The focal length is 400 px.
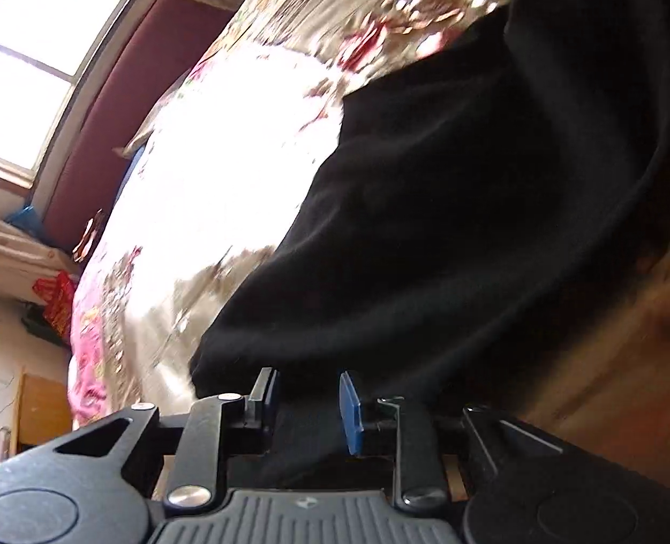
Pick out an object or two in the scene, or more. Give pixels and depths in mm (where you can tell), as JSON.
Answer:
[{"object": "window", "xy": [2, 54]}, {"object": "floral bedspread", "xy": [248, 171], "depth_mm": 482}, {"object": "black pants", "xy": [463, 235]}]

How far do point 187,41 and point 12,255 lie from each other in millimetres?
1427

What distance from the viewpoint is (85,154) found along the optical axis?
1.693m

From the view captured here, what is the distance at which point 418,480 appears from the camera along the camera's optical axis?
6.4 centimetres

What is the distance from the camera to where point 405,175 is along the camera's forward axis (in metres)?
0.219

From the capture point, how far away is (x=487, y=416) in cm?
8.8

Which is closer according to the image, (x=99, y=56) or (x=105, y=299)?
(x=105, y=299)

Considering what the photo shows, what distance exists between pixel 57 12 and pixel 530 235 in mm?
2446

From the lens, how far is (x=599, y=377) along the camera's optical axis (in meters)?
0.147

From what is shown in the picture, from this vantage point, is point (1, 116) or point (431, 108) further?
point (1, 116)

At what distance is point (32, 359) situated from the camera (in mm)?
1611

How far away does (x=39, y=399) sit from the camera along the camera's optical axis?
1029 mm

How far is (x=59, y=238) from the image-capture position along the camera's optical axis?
5.840 ft

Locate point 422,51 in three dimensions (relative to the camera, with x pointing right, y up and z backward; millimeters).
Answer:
(85, 207, -328)

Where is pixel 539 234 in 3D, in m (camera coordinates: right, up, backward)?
(0.101, 0.019, -0.179)

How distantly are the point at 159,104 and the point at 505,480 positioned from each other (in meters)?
1.998

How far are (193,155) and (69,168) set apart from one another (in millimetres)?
1524

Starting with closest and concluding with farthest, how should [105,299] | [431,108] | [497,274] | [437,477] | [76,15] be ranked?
[437,477] → [497,274] → [431,108] → [105,299] → [76,15]
